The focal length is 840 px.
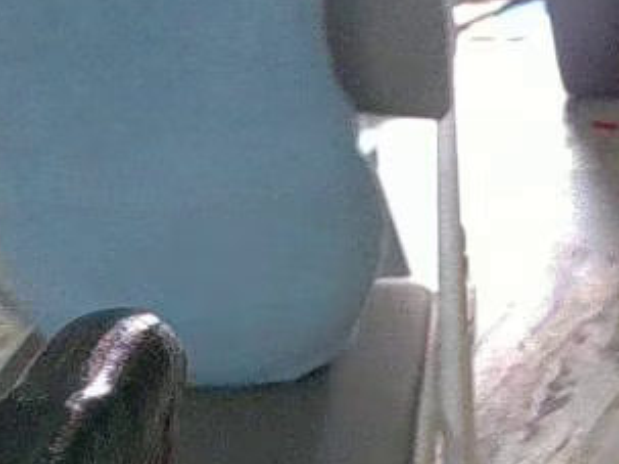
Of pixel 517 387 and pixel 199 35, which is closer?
pixel 199 35

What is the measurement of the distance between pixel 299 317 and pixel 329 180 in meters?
0.100

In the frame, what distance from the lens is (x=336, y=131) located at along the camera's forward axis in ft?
1.869

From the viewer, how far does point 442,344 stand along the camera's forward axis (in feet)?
2.023

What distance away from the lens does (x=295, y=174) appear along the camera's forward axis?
1.842 ft

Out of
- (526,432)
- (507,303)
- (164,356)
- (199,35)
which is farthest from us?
(507,303)

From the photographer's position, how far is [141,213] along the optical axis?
0.586 m

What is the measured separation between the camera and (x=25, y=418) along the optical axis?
76mm

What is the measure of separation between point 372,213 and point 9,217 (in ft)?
0.832

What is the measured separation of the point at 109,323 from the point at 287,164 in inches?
18.41

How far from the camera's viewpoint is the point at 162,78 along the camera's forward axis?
559mm

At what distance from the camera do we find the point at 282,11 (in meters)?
0.545

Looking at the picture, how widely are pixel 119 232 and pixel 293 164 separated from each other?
0.132m

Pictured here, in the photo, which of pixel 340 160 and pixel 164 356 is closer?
pixel 164 356

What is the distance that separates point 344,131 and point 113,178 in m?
0.158

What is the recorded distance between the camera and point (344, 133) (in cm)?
57.6

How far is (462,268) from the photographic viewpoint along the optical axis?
24.10 inches

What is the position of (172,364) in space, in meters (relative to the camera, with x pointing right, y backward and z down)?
(-0.016, -0.102, 0.016)

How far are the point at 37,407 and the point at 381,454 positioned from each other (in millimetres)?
496

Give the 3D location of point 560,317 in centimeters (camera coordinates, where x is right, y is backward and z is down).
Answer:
(38.3, -124.0, 13.0)

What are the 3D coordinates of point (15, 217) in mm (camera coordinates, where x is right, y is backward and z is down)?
(-203, -611, -9)

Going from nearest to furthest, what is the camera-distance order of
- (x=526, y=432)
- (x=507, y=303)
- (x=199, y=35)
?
(x=199, y=35), (x=526, y=432), (x=507, y=303)
